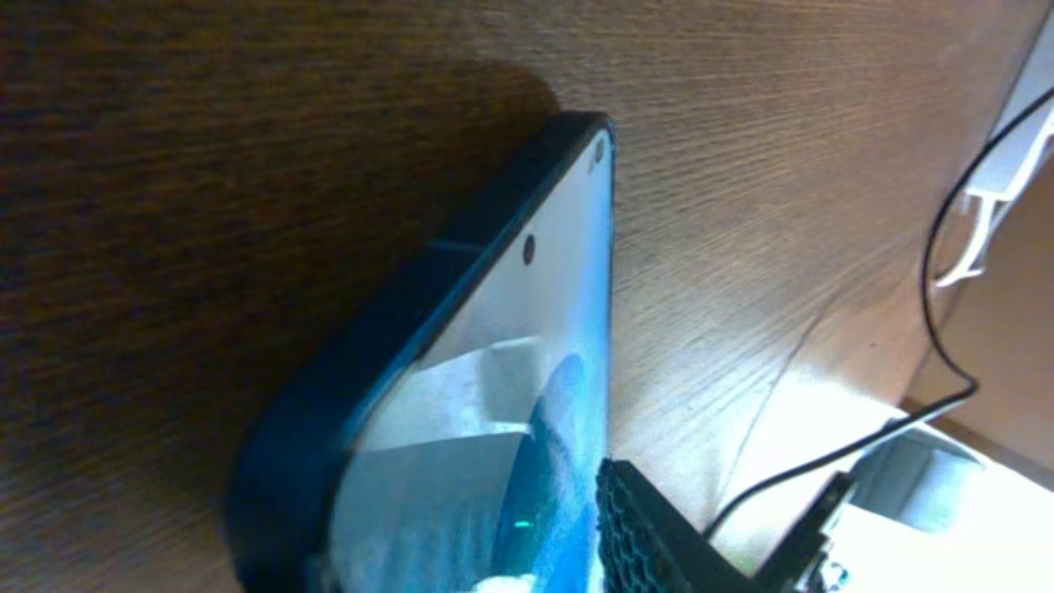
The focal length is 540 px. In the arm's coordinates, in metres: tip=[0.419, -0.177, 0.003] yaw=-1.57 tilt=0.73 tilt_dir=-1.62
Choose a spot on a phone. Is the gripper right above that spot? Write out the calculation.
Phone: at (415, 476)
Going straight down, the gripper lands at: (522, 486)
Error right in the image ≈ -0.023 m
Error up in the image ≈ 0.022 m
Image right, in the arm's axes = (cos(yaw), sin(yaw)) = (cos(-1.57), sin(-1.57)) = (0.001, -1.000)
Image up, in the arm's axes = (-sin(yaw), cos(yaw)) = (1.000, 0.001)
Move = error right × image right + error up × image up = -0.023 × (0.001, -1.000) + 0.022 × (1.000, 0.001) = (0.022, 0.023) m
New position = tip + move = (0.419, -0.177) + (0.022, 0.023) = (0.441, -0.154) m
Distance to move = √(0.022² + 0.023²) = 0.032 m
Lined up (within 0.02 m)? 0.032 ≥ 0.02, so no
